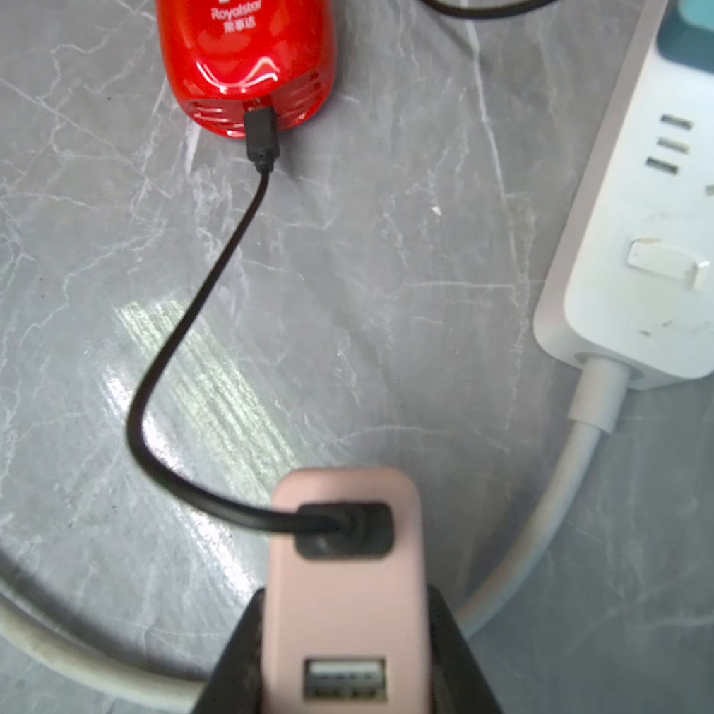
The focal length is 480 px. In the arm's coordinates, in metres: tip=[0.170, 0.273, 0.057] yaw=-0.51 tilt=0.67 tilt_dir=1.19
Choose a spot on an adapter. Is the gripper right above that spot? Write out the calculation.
Adapter: pixel (327, 590)
Going straight down, the gripper lands at: (348, 613)
Offset right in the image ≈ -0.001 m
Offset up in the image ≈ 0.011 m
Image right, in the arm's axes = (cos(yaw), sin(yaw)) = (cos(-0.51), sin(-0.51)) = (0.873, -0.488)
Image up, in the arm's axes = (-sin(yaw), cos(yaw)) = (0.488, 0.873)
Move = offset right × image right + offset up × image up = -0.001 × (0.873, -0.488) + 0.011 × (0.488, 0.873) = (0.004, 0.010) m
Target = tip + move = (0.170, 0.273) + (0.004, 0.010) = (0.174, 0.283) m
Distance to move = √(0.004² + 0.010²) = 0.011 m
Lined up (within 0.02 m)? 0.011 < 0.02, so yes
